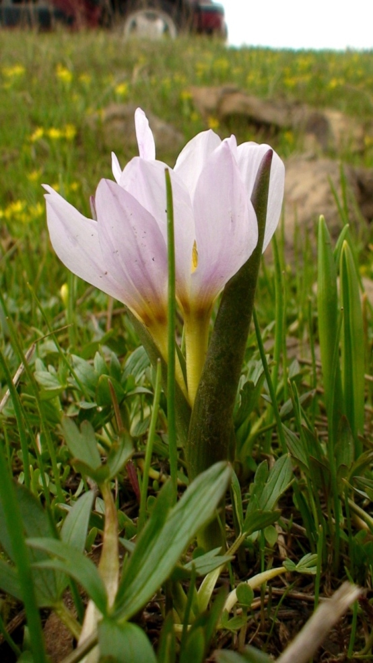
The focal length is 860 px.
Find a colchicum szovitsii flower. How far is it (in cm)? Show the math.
Location: (144, 231)
Edges: (104, 290), (267, 147)
Size in the image = √((267 − 104)² + (290 − 147)²) = 217 px
Physical size ≈ 4.4 cm
Distance = focal length × physical size ÷ size in the image = 860 × 4.4 ÷ 217 = 17.4 cm
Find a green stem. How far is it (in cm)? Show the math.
Location: (227, 352)
Edges: (192, 478), (270, 150)
Size in the image = √((270 − 192)² + (478 − 150)²) = 337 px
Physical size ≈ 6.8 cm
Distance = focal length × physical size ÷ size in the image = 860 × 6.8 ÷ 337 = 17.4 cm
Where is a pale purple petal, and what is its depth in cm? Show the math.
Location: (221, 226)
Edges: (209, 304), (228, 145)
Size in the image = √((228 − 209)² + (304 − 145)²) = 160 px
Physical size ≈ 3.1 cm
Distance = focal length × physical size ÷ size in the image = 860 × 3.1 ÷ 160 = 16.7 cm
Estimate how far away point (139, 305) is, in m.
0.181
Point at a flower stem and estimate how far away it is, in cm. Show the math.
Location: (195, 349)
Edges: (192, 406), (198, 315)
Size in the image = √((198 − 192)² + (406 − 315)²) = 91 px
Physical size ≈ 2.0 cm
Distance = focal length × physical size ÷ size in the image = 860 × 2.0 ÷ 91 = 18.9 cm
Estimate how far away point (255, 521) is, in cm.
17.7
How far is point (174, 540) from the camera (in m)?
0.144
